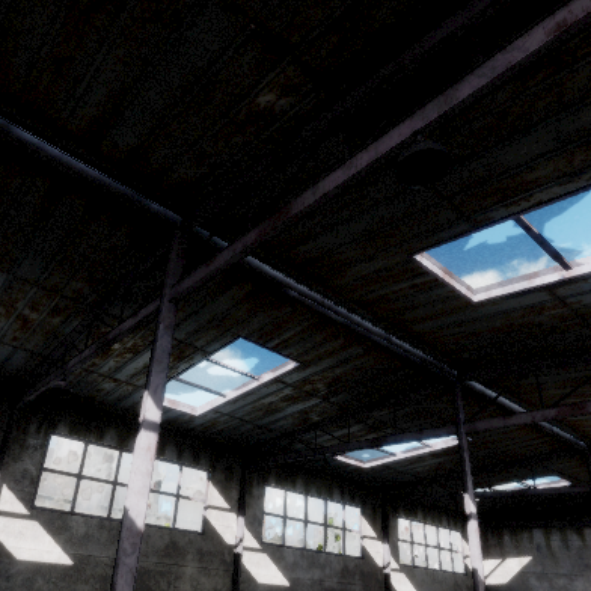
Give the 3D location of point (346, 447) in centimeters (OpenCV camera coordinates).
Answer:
(136, 438, 1366)

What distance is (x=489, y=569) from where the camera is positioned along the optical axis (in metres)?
24.5

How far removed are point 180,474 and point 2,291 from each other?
8.53 meters

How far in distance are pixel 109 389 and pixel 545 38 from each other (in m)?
11.8

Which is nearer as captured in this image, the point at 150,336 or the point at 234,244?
the point at 234,244

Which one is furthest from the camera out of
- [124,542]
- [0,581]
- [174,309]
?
[0,581]

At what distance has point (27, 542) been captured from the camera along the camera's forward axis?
10689 mm

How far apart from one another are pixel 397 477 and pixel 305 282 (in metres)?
14.1

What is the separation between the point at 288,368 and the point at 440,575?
55.3ft

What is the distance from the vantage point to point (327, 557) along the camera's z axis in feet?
58.2

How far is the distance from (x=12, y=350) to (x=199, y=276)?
7036mm

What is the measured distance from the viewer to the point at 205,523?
14.5m

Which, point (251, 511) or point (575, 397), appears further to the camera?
point (251, 511)

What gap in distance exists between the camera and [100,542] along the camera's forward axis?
11957 millimetres

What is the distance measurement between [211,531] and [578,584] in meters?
17.5

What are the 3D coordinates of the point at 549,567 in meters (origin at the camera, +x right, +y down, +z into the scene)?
(11.54, 12.72, 22.93)

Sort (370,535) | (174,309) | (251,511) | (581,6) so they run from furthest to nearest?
(370,535)
(251,511)
(174,309)
(581,6)

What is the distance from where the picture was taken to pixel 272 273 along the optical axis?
8.70 metres

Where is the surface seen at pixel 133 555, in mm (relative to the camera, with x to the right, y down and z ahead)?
(-1874, 3021, 5052)

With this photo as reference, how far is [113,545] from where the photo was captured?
12194mm

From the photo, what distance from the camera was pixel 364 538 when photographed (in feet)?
64.1

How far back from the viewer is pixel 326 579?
17.3 metres

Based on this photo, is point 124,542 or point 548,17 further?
point 124,542
